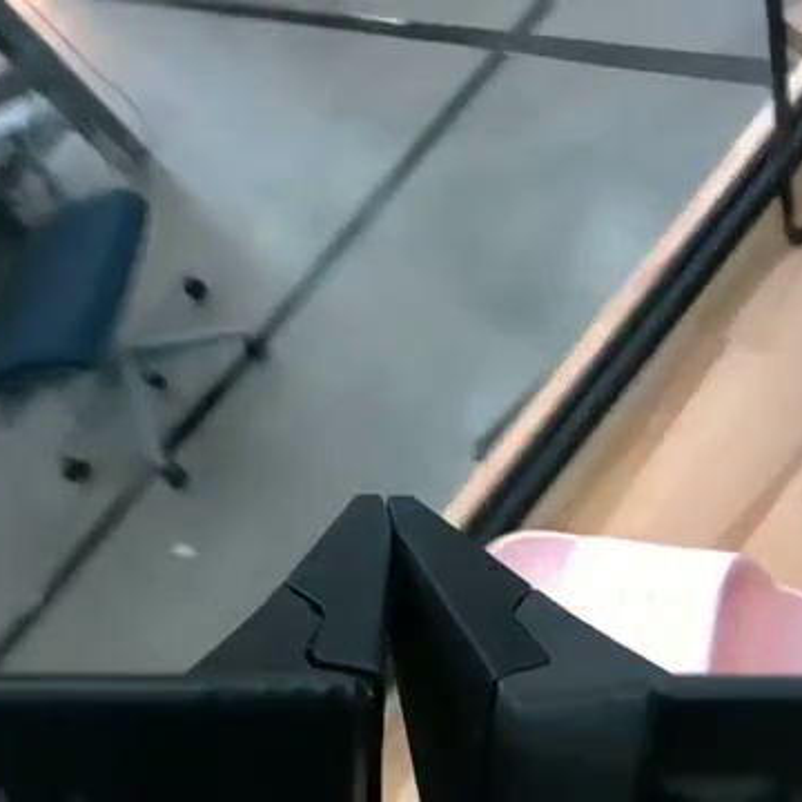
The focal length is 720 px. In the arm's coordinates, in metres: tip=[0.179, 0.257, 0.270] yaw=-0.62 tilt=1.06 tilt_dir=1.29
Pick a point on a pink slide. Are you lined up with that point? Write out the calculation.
Pink slide: pixel (689, 604)
Spot straight below the gripper: (686, 779)
Offset right in the image ≈ 0.023 m
Offset up in the image ≈ 0.055 m
Image right, in the arm's axes = (cos(yaw), sin(yaw)) = (cos(-0.62), sin(-0.62)) = (0.814, -0.581)
Image up, in the arm's axes = (-sin(yaw), cos(yaw)) = (0.581, 0.814)
Move = offset right × image right + offset up × image up = 0.023 × (0.814, -0.581) + 0.055 × (0.581, 0.814) = (0.051, 0.031) m
Goal = tip + move = (0.179, 0.257) + (0.051, 0.031) = (0.230, 0.288) m
Distance to move = √(0.051² + 0.031²) = 0.060 m
Lined up (within 0.02 m)? 0.060 ≥ 0.02, so no
